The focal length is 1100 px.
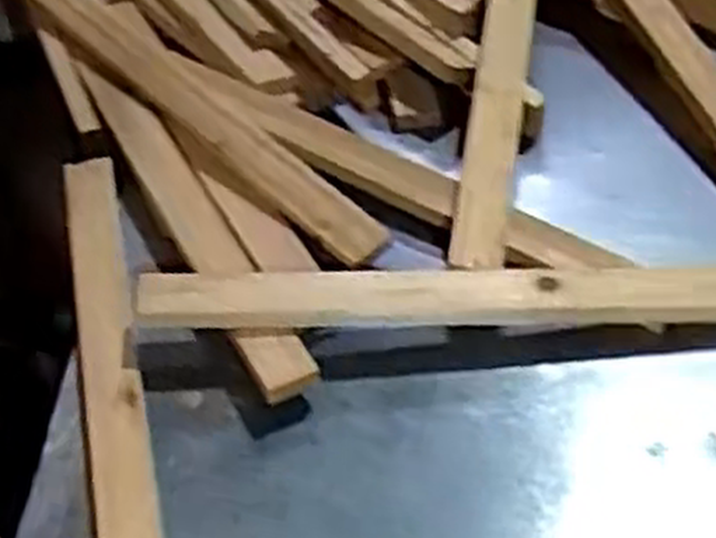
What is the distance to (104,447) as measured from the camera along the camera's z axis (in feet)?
2.41

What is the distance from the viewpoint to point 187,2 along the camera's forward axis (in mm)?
1073

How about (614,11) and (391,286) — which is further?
(614,11)

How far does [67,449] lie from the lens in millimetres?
736

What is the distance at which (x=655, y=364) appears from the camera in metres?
0.79

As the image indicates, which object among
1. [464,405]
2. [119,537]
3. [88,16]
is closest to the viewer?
[119,537]

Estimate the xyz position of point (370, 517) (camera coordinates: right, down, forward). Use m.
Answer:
(0.008, 0.161, 0.706)

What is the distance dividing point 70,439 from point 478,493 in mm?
280

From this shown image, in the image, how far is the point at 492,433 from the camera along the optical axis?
0.75m

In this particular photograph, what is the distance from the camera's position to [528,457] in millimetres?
730

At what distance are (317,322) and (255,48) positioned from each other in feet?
1.12

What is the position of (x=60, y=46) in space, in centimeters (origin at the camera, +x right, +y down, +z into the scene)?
(-27.5, -20.5, 101.1)

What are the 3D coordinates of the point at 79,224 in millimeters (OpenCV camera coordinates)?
(-226, -36, 881)

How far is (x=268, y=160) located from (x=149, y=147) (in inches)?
4.15

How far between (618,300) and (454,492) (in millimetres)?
192

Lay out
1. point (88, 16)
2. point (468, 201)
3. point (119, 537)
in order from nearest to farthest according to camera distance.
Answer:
point (119, 537) → point (468, 201) → point (88, 16)

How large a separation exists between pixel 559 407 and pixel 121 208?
1.310 ft

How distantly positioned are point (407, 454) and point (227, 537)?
13.4cm

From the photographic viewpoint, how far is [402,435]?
751 mm

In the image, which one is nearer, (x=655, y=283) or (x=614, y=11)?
(x=655, y=283)

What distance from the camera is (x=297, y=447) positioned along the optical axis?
747 millimetres

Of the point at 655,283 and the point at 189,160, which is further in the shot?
the point at 189,160

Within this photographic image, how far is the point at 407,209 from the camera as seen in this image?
0.88 m
